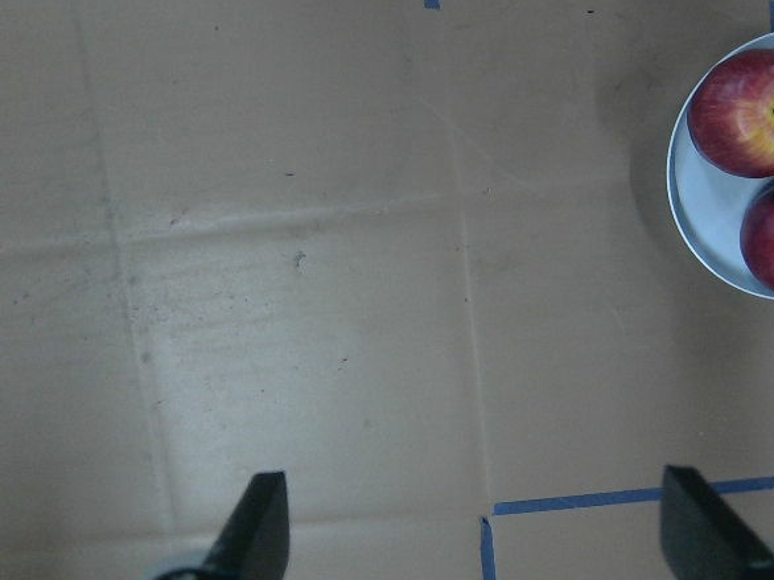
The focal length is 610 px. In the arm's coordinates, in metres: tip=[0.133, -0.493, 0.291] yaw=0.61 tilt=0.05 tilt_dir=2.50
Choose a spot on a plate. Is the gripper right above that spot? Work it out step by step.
Plate: pixel (708, 197)
Where the gripper would land: (451, 320)
Gap right in the picture ≈ 0.183 m
Gap up in the picture ≈ 0.084 m
Picture right, in the arm's axes = (cos(yaw), sin(yaw)) = (cos(0.61), sin(0.61)) = (0.820, 0.573)
Picture up, in the arm's axes = (-sin(yaw), cos(yaw)) = (-0.573, 0.820)
Move = gap right · picture right + gap up · picture up = 0.183 · (0.820, 0.573) + 0.084 · (-0.573, 0.820) = (0.102, 0.174) m
Target = tip + move = (0.133, -0.493) + (0.102, 0.174) = (0.235, -0.319) m
Length of the move = √(0.102² + 0.174²) = 0.202 m
Lined up (within 0.02 m)? 0.202 ≥ 0.02, so no
